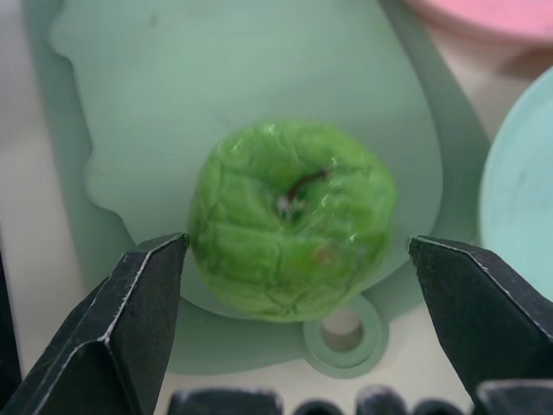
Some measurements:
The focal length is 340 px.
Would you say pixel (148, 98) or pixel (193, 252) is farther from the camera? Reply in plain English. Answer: Comparing pixel (193, 252) and pixel (148, 98), the more distant object is pixel (148, 98).
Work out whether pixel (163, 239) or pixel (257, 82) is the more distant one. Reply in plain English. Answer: In this photo, of pixel (163, 239) and pixel (257, 82), the more distant one is pixel (257, 82).
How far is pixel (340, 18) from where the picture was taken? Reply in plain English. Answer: Seen from the camera, pixel (340, 18) lies at a depth of 0.192 m.
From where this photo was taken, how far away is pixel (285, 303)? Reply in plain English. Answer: The depth of pixel (285, 303) is 0.096 m.
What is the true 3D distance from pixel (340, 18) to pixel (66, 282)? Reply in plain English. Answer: The Euclidean distance from pixel (340, 18) to pixel (66, 282) measures 0.201 m.
